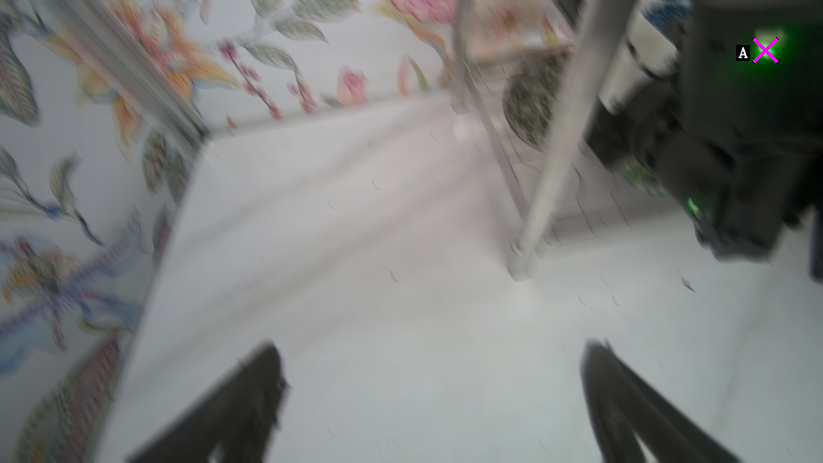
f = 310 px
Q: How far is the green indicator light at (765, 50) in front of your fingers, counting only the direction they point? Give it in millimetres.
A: 63 mm
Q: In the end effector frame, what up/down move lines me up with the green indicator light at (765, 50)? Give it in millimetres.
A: 79 mm up
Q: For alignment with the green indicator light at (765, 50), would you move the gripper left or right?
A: right
